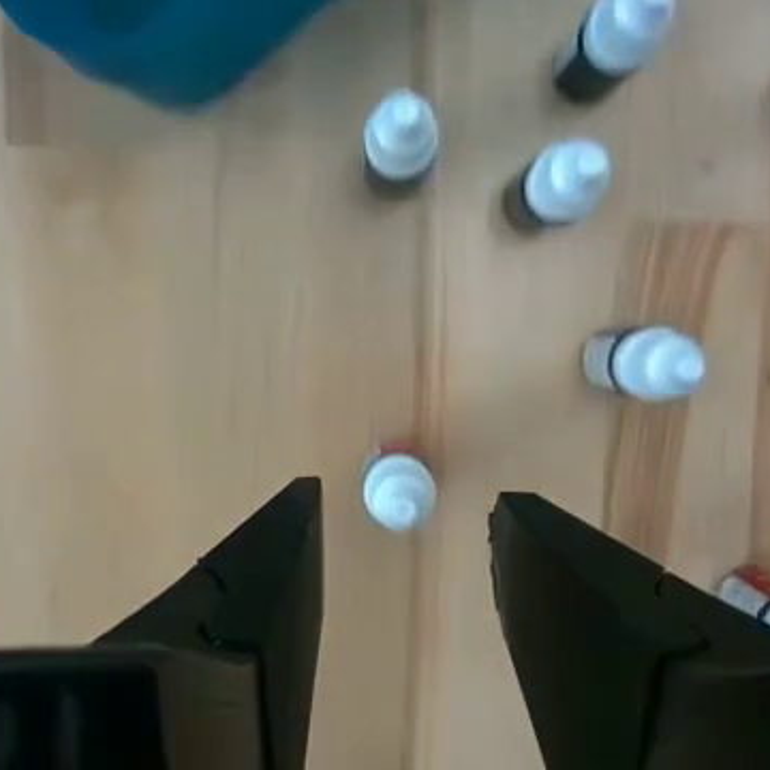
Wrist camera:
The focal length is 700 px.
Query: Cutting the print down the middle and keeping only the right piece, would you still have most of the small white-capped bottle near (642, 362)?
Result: yes
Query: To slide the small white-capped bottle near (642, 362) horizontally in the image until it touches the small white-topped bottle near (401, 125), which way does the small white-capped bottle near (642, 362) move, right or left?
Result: left
